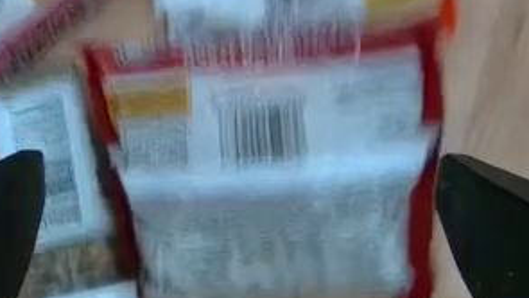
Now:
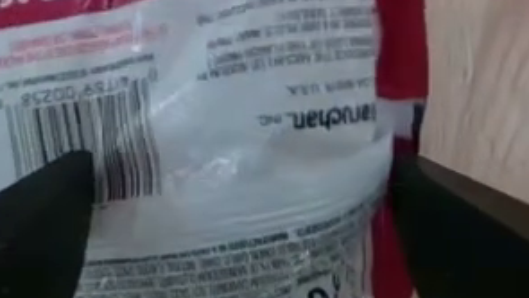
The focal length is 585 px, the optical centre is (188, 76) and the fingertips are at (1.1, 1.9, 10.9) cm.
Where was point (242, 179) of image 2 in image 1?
[350, 153]
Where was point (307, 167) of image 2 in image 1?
[384, 151]
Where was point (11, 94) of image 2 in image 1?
[222, 104]
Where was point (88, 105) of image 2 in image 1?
[267, 112]
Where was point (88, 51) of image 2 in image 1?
[269, 86]
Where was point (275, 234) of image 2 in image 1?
[366, 182]
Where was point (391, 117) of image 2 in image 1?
[428, 134]
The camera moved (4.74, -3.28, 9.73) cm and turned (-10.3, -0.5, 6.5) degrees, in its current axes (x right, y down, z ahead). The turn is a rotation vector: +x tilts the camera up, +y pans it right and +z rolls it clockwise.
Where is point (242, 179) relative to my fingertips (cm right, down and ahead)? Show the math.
Same point in image 1: (350, 153)
Lens distortion: small
Without the rotation = (350, 153) rotated by (10.3, 0.5, -6.5) degrees = (356, 29)
Parallax in y = 29 − 179 = -150 px
Pixels from centre = 29 − 76 = -47 px
Depth = (focal length × move down − pixels from centre × move ahead) ÷ parallax = (585 × (-3.28) − (-47) × 9.73) ÷ (-150) = (-1918.8 − (-457.31)) ÷ (-150) = -1461.49 ÷ (-150) = 9.7 cm
Right of the camera = (x − centre x) × depth ÷ focal length = (242 − 188) × 9.7 ÷ 585 = 0.9 cm
Down from the camera = (y − centre y) × depth ÷ focal length = (179 − 76) × 9.7 ÷ 585 = 1.7 cm
From the fingertips = (right, down, depth) − fingertips = (0.9, 1.7, 9.7) − (1.1, 1.9, 10.9) = (-0.2, -0.2, -1.2) cm
Is that point where the fingertips would close? yes
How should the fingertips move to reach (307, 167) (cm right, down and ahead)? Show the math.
Same point in image 1: (384, 151)
Lens distortion: small
Without the rotation = (384, 151) rotated by (10.3, 0.5, -6.5) degrees = (390, 23)
Parallax in y = 23 − 167 = -144 px
Pixels from centre = 23 − 76 = -53 px
Depth = (focal length × move down − pixels from centre × move ahead) ÷ parallax = (585 × (-3.28) − (-53) × 9.73) ÷ (-144) = (-1918.8 − (-515.69)) ÷ (-144) = -1403.11 ÷ (-144) = 9.7 cm
Right of the camera = (x − centre x) × depth ÷ focal length = (307 − 188) × 9.7 ÷ 585 = 2.0 cm
Down from the camera = (y − centre y) × depth ÷ focal length = (167 − 76) × 9.7 ÷ 585 = 1.5 cm
From the fingertips = (right, down, depth) − fingertips = (2.0, 1.5, 9.7) − (1.1, 1.9, 10.9) = (0.9, -0.4, -1.2) cm
Is that point where the fingertips would close? yes
